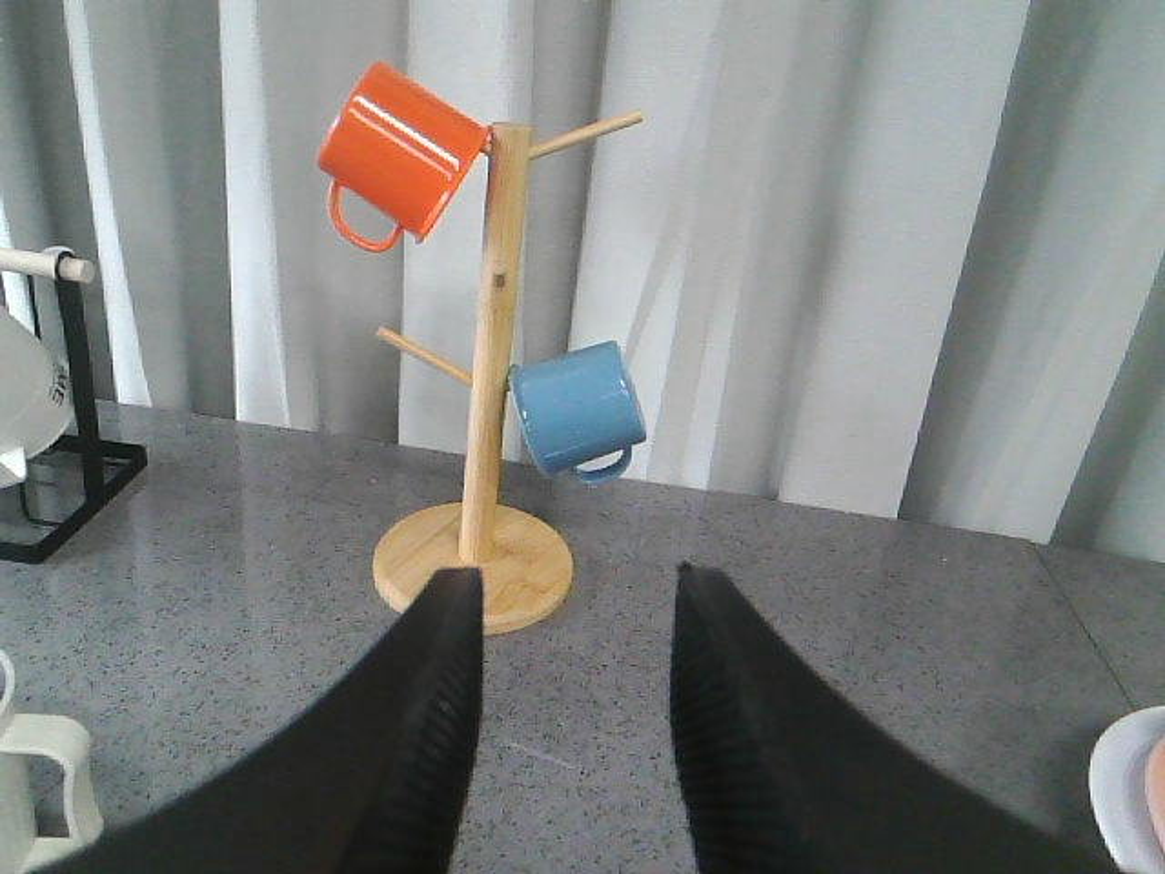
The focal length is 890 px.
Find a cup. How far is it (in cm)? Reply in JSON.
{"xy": [397, 146], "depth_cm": 46.1}
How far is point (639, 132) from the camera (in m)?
0.61
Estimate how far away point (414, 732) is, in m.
0.07
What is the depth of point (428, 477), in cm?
70.5
